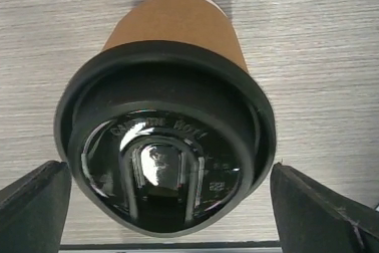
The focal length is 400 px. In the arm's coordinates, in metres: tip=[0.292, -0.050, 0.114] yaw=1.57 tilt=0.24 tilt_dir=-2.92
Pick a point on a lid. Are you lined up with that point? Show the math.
Lid: at (168, 140)
Where the gripper would land: (169, 170)
Gap right in the picture ≈ 0.000 m
Gap up in the picture ≈ 0.022 m
Picture right, in the arm's axes = (cos(yaw), sin(yaw)) = (cos(1.57), sin(1.57)) = (0.001, 1.000)
Picture up, in the arm's axes = (-sin(yaw), cos(yaw)) = (-1.000, 0.001)
Move = gap right × picture right + gap up × picture up = 0.000 × (0.001, 1.000) + 0.022 × (-1.000, 0.001) = (-0.022, 0.000) m
Goal = tip + move = (0.292, -0.050) + (-0.022, 0.000) = (0.270, -0.050) m
Distance to move = √((-0.022)² + 0.000²) = 0.022 m
Lined up (within 0.02 m)? 0.022 ≥ 0.02, so no
